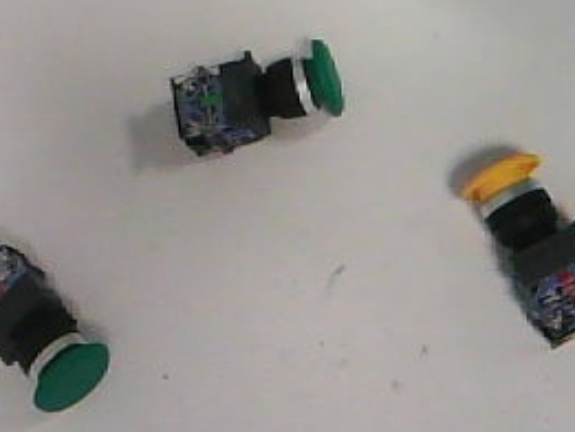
pixel column 296, row 177 camera depth	514 mm
pixel column 183, row 234 z-depth	518 mm
camera-to-pixel column 51, row 278 distance	527 mm
